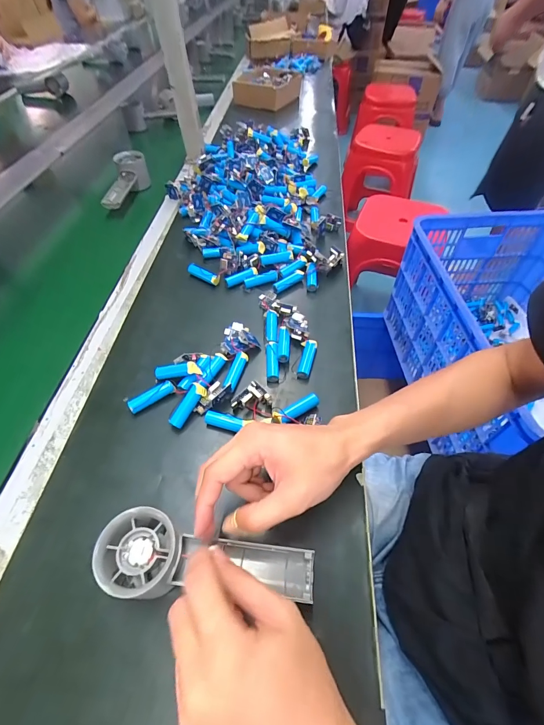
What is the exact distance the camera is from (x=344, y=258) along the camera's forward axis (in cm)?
49.9

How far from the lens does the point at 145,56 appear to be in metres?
1.332

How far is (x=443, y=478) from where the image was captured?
43.1 cm

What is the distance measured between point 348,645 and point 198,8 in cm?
276.3

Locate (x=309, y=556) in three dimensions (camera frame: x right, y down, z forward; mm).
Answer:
(29, 151, 261)

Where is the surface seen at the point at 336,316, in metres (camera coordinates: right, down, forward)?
(0.087, -0.062, 0.453)

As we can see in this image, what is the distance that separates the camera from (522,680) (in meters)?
0.253

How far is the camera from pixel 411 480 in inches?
18.82

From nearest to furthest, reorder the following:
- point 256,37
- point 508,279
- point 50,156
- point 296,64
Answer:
point 50,156 < point 508,279 < point 296,64 < point 256,37

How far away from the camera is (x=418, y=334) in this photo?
81.1 centimetres

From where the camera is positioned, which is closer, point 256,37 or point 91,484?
point 91,484

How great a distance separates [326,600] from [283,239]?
1.517ft

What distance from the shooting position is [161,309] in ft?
1.522

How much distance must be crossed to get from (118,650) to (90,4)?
8.059 feet

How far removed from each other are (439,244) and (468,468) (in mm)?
636

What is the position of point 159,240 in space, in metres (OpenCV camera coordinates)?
(-0.187, -0.203, 0.556)

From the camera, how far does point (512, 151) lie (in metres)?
1.169

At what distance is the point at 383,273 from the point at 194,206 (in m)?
1.061

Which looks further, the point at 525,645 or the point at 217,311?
the point at 217,311

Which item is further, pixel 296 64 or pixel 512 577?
pixel 296 64

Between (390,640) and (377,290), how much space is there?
1.351 metres

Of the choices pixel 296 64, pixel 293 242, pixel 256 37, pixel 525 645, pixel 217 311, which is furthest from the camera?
pixel 256 37

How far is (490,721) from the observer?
0.305 m
